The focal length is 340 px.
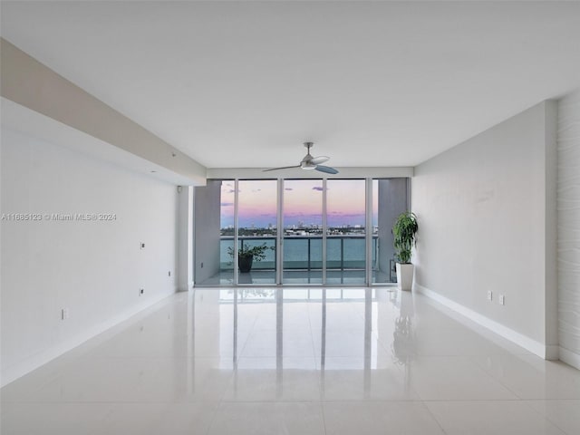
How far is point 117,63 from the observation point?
2.59 metres

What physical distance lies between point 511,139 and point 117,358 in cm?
491

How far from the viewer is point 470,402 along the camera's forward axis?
2.61m

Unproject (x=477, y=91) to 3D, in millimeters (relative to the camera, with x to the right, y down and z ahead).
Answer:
(1687, -1140, 3109)

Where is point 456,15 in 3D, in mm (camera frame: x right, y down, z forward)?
(962, -1167, 1996)

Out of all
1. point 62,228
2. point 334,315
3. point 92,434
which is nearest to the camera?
point 92,434

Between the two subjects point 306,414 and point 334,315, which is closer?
point 306,414

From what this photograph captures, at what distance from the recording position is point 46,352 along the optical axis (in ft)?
11.1

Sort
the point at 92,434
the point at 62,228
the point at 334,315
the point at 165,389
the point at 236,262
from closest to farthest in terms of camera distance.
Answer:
the point at 92,434
the point at 165,389
the point at 62,228
the point at 334,315
the point at 236,262

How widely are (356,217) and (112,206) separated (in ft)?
15.9

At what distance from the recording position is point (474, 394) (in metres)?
2.73

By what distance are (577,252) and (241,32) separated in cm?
346

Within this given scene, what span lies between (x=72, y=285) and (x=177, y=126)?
2.16 m

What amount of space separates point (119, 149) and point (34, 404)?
2.47 meters

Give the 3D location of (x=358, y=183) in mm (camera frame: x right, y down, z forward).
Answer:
(1502, -746, 7570)

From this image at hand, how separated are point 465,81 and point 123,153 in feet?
11.7

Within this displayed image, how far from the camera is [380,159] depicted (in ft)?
21.1

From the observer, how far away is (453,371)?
317 centimetres

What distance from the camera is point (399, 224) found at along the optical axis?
7098 millimetres

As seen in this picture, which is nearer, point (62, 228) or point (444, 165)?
point (62, 228)

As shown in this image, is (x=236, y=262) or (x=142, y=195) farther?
(x=236, y=262)

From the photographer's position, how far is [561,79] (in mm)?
2902

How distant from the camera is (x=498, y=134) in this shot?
421 cm
